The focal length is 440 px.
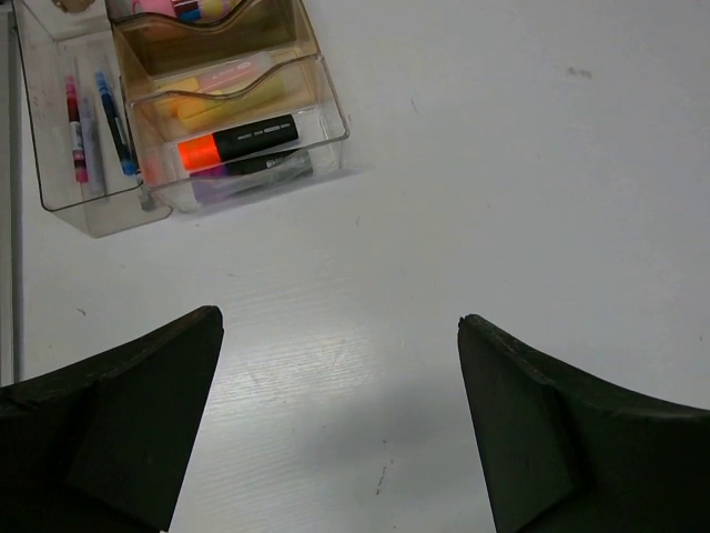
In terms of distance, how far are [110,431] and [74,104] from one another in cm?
42.9

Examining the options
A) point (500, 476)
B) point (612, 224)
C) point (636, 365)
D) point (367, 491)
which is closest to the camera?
point (500, 476)

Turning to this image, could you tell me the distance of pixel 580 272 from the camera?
0.38m

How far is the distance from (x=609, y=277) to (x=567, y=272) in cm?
3.7

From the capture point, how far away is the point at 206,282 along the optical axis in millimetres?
368

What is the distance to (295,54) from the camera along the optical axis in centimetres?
43.3

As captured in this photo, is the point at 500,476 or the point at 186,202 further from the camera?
the point at 186,202

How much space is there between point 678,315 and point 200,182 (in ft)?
1.36

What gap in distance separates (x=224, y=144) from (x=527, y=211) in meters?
0.28

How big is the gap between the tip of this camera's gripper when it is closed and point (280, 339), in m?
0.22

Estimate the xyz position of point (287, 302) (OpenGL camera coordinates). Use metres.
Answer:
(-0.056, -0.027, -0.365)

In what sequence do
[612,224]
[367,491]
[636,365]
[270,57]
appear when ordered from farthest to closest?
[270,57], [612,224], [636,365], [367,491]

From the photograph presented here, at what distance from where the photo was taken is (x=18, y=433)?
0.06 m

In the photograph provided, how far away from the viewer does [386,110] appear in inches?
16.50

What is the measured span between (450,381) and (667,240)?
238 mm

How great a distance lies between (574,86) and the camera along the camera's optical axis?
432mm

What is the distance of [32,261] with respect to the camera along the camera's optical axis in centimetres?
37.1

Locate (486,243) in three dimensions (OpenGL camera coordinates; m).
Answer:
(0.115, 0.024, -0.383)

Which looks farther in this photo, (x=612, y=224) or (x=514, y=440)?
(x=612, y=224)

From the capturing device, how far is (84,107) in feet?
1.33

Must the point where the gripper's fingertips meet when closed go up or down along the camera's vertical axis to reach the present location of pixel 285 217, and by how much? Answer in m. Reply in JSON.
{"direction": "up", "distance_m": 0.064}

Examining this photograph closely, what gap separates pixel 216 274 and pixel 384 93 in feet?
0.77

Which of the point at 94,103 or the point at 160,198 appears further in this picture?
the point at 94,103

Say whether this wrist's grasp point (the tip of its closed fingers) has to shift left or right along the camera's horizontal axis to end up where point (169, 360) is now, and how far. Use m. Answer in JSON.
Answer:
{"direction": "left", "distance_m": 0.041}

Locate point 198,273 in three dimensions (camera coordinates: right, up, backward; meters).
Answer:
(-0.134, -0.003, -0.370)

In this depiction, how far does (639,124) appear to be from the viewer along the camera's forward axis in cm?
42.1

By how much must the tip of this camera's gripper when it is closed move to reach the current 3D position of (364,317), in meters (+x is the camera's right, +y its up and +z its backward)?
(0.014, -0.022, -0.213)
